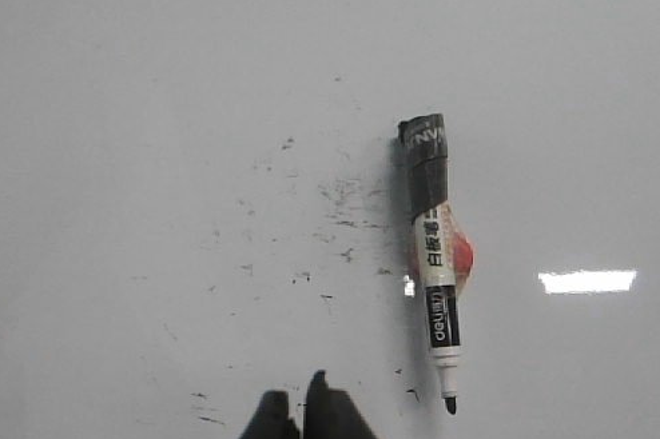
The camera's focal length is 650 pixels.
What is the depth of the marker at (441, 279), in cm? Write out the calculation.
Physical size ≈ 12.6 cm
Opposite edges: (419, 116), (456, 387)
Size in pixels = √((456 - 419)² + (387 - 116)²) = 274 px
Distance from the camera = focal length × physical size / size in pixels = 650 × 12.6 / 274 = 29.9 cm
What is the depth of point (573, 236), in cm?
32.0
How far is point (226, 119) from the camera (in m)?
0.337
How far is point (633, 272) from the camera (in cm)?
31.6
